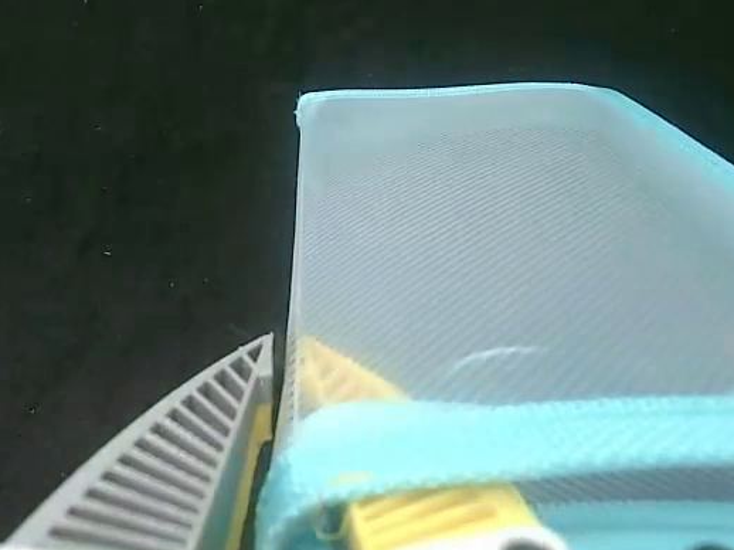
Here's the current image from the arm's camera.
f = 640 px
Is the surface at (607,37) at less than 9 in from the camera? No
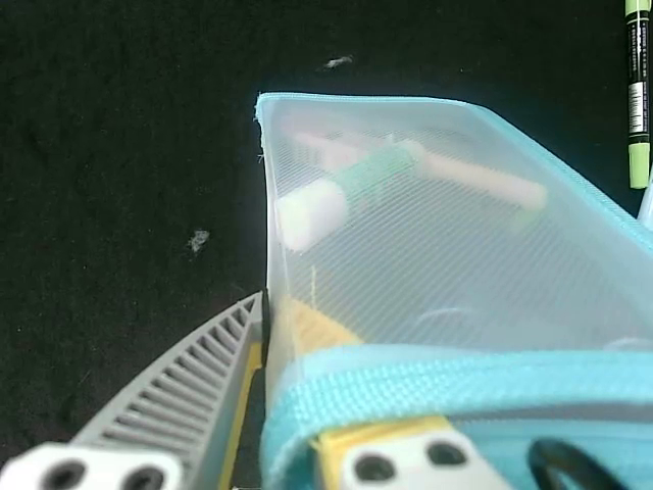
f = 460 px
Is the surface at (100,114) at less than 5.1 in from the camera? No
